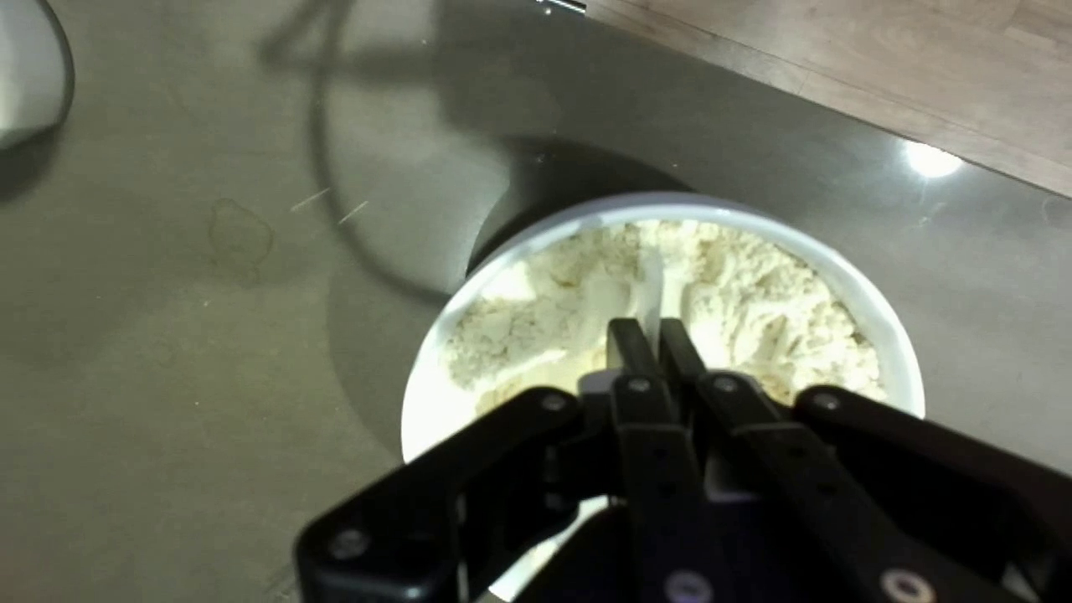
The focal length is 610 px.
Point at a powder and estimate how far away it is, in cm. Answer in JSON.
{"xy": [772, 327], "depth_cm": 18.4}
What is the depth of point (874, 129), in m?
0.222
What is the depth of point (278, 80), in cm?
22.5
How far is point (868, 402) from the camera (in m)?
0.120
